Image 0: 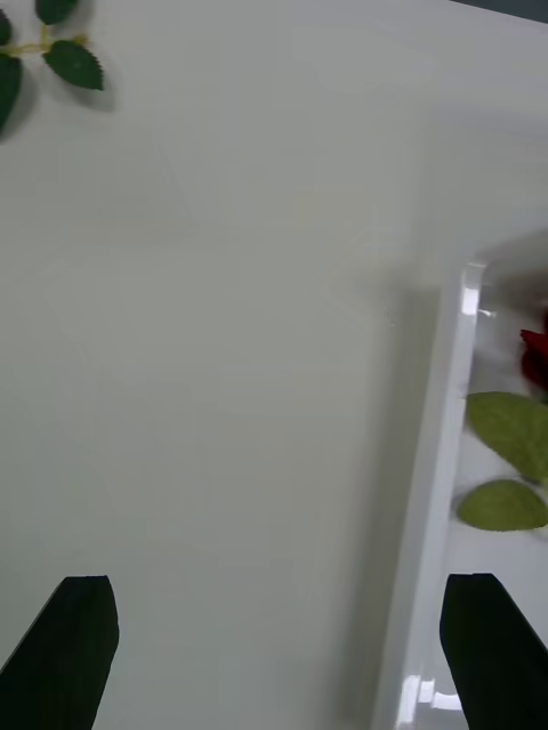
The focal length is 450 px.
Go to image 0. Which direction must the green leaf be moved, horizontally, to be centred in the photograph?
Right.

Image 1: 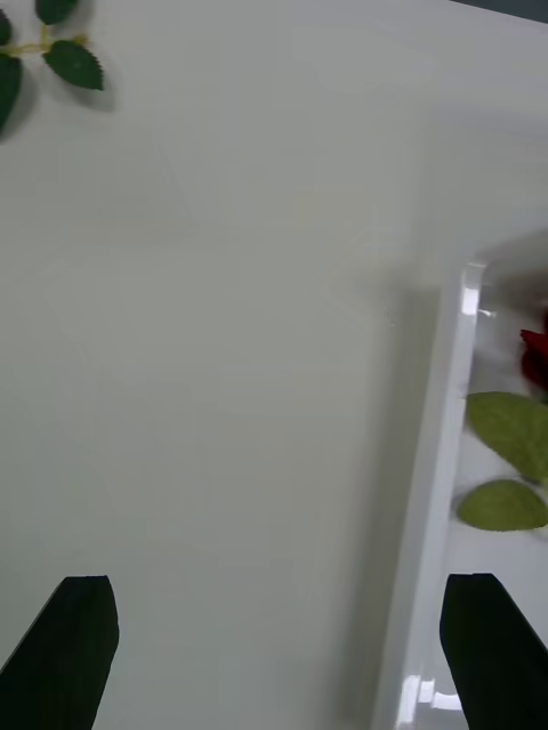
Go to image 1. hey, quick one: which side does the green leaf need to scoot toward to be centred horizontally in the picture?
Right.

